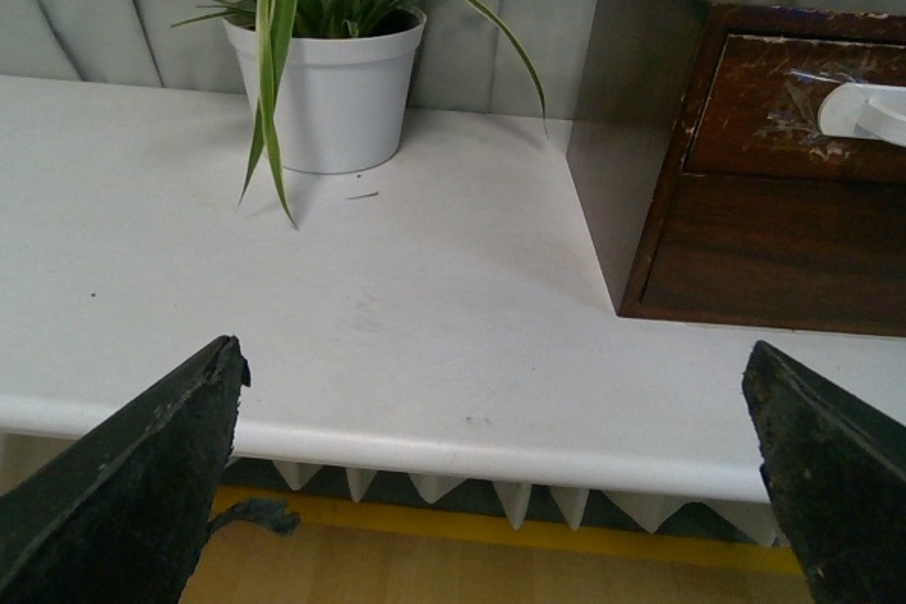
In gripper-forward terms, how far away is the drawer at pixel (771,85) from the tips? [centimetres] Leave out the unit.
24.4
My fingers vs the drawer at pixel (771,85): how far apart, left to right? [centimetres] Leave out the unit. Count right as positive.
17.3
